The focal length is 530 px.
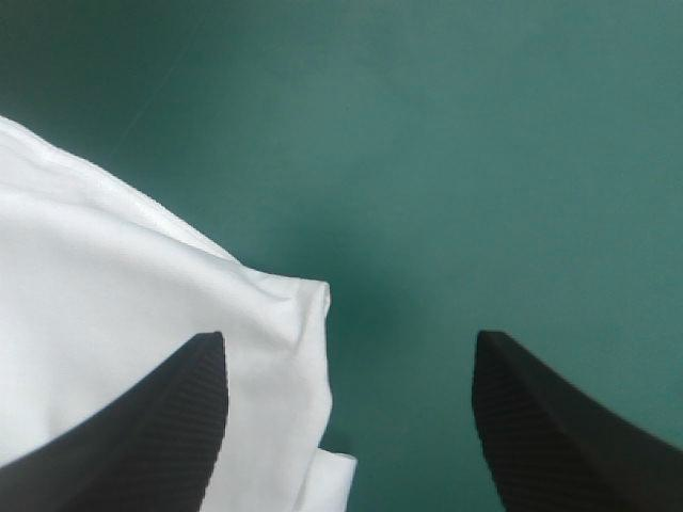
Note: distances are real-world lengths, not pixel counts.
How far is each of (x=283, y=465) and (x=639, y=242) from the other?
0.613ft

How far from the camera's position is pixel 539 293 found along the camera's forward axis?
0.238 metres

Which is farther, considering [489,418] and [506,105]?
[506,105]

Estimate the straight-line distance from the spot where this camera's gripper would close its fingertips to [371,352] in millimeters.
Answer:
114

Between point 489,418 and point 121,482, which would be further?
point 489,418

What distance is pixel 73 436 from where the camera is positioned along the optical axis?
0.078 metres

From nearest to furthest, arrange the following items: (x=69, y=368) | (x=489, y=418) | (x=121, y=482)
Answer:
(x=121, y=482), (x=489, y=418), (x=69, y=368)

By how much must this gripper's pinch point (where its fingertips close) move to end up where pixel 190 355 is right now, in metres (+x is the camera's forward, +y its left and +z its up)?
(-0.018, 0.031, 0.007)

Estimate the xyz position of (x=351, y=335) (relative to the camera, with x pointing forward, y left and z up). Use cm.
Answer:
(23.4, -0.5, -4.6)

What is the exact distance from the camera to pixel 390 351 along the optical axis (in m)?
0.234

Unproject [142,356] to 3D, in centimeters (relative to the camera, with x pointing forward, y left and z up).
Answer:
(22.7, 8.5, -5.4)

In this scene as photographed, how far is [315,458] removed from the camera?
230 mm

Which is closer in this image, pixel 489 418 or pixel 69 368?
pixel 489 418

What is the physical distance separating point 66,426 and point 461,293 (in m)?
0.178

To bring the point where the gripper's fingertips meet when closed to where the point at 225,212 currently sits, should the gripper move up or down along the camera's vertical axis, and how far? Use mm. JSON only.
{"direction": "up", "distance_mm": 40}

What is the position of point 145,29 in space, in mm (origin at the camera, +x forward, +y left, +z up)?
(231, 85, 88)

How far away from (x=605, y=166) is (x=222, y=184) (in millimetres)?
172

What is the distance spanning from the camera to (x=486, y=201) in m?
0.237

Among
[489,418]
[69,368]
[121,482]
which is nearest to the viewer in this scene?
[121,482]

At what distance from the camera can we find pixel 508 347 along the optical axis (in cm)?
10.8

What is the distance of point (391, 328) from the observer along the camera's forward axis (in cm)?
23.5

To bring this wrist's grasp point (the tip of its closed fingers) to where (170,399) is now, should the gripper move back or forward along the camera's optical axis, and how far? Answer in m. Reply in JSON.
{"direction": "back", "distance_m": 0.033}

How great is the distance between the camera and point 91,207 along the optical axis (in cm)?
22.8

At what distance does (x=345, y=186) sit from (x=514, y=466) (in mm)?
154

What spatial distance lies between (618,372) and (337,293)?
5.16 inches

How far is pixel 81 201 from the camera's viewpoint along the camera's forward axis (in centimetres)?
22.8

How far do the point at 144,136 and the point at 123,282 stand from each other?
0.064m
